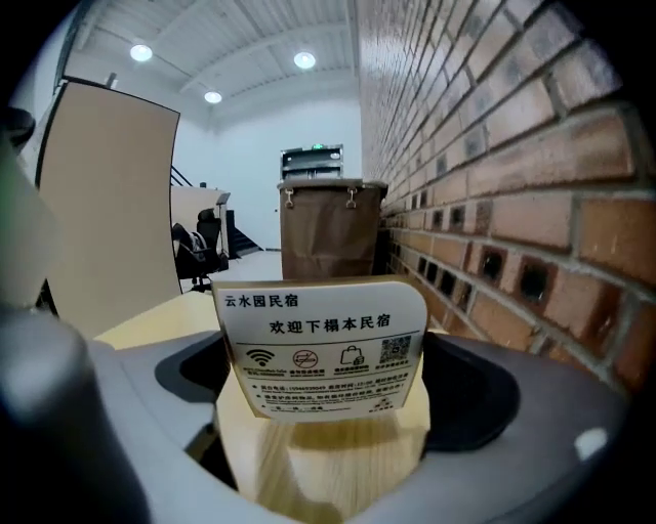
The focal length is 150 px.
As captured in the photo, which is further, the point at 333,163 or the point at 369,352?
the point at 333,163

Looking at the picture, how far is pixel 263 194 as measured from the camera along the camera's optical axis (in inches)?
165.79

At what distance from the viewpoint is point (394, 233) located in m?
0.68

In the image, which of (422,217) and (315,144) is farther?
(315,144)

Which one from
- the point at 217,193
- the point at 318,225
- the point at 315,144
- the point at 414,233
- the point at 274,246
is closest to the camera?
the point at 414,233

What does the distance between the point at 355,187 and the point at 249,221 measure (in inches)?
190.23

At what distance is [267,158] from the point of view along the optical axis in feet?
12.83

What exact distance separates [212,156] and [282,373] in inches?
264.73

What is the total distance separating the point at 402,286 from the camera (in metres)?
0.08

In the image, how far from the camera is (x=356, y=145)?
351.6 cm

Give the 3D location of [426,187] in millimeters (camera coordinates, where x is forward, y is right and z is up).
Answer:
(346, 263, 188)

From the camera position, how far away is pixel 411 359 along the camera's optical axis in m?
0.09

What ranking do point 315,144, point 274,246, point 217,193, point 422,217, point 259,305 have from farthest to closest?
point 274,246 > point 315,144 > point 217,193 > point 422,217 > point 259,305

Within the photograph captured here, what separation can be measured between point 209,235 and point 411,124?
216.7cm

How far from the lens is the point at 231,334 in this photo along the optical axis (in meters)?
0.08

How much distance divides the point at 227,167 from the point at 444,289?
237.49 inches

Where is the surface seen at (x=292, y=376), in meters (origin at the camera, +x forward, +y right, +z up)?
(0.086, -0.023, -0.077)

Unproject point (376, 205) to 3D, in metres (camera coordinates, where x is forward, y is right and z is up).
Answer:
(0.499, 0.169, 0.184)

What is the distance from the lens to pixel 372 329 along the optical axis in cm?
8.4

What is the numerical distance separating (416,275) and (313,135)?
4747mm

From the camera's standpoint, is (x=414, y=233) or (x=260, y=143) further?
(x=260, y=143)

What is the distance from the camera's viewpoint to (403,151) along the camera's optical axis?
0.50 m

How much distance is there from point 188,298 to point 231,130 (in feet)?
20.47
